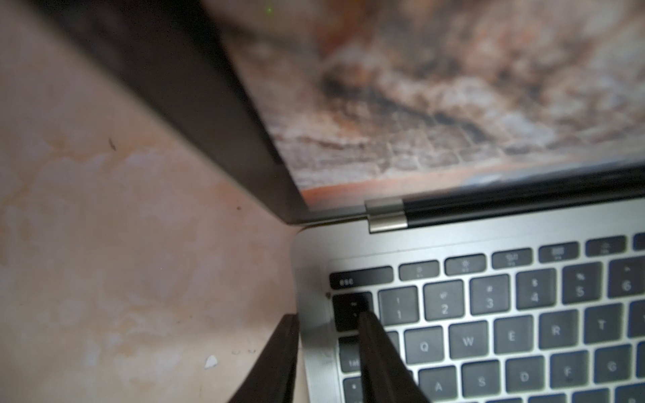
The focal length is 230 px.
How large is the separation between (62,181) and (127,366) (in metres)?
0.081

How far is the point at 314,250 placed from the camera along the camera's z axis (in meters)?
0.088

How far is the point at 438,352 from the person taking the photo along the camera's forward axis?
0.303 feet

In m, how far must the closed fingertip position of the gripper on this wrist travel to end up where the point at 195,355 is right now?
0.061

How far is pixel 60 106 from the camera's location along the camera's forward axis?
0.291ft

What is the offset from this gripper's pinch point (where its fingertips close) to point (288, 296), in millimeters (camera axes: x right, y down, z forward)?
(-16, -12, 0)

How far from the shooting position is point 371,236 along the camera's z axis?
0.285ft

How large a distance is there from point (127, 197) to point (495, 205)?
14.4 centimetres

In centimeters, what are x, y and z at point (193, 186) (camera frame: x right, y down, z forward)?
(-5.3, -0.5, 9.1)

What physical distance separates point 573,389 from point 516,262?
0.195ft

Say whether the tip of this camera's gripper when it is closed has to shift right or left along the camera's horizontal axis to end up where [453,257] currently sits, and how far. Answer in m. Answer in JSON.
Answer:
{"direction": "right", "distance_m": 0.049}

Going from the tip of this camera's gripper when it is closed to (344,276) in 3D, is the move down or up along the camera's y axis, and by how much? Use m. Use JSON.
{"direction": "up", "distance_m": 0.022}

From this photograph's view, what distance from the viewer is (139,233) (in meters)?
0.094

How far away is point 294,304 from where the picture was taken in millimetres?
96

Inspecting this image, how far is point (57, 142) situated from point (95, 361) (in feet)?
0.299

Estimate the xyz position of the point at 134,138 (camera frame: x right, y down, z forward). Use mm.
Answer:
(-75, -23, 89)

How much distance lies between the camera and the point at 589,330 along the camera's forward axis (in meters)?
0.090

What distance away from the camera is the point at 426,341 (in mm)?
92

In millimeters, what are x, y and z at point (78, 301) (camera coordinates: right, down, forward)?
(-108, 42, 99)

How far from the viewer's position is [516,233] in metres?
0.085

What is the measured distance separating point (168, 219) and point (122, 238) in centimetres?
2.2
